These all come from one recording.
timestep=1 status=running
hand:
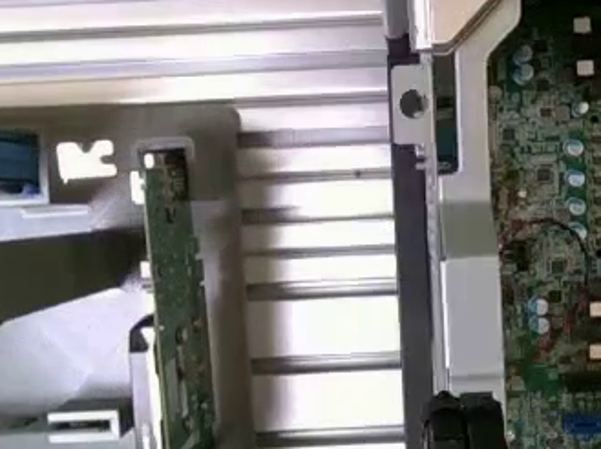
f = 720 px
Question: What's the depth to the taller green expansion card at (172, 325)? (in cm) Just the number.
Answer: 32.1

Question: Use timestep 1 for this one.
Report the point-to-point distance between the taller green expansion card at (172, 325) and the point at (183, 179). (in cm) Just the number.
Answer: 6.8

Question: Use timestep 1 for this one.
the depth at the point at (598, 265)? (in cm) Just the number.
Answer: 34.2

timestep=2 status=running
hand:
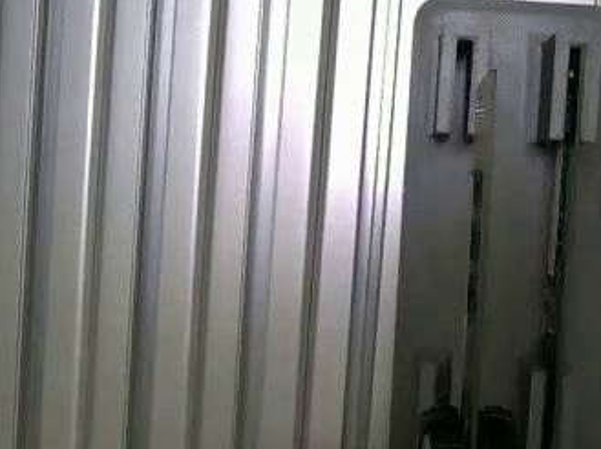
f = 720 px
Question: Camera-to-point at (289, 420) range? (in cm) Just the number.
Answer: 26.5

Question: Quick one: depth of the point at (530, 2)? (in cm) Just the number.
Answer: 23.9

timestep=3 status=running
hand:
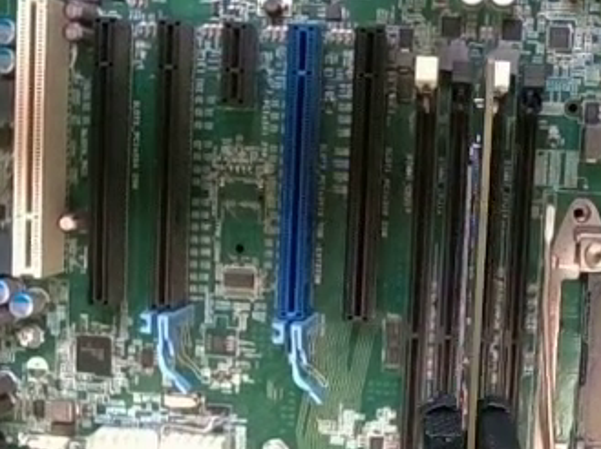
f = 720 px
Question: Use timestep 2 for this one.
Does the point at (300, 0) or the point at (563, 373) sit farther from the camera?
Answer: point at (300, 0)

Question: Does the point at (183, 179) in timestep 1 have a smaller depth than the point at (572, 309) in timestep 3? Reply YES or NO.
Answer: NO

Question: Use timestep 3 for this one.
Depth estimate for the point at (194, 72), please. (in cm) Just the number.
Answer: 23.5

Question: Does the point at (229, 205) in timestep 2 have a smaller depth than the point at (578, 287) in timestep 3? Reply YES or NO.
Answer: NO

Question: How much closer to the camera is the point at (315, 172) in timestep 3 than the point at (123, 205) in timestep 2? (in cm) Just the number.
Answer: 4.3

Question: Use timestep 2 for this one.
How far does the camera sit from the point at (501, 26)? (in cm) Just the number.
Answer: 24.0

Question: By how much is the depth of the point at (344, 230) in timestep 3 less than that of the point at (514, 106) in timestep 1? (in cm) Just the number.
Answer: 11.7

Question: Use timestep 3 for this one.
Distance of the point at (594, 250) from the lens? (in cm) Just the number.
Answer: 20.9

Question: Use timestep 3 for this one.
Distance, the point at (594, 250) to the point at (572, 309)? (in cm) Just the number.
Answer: 2.0

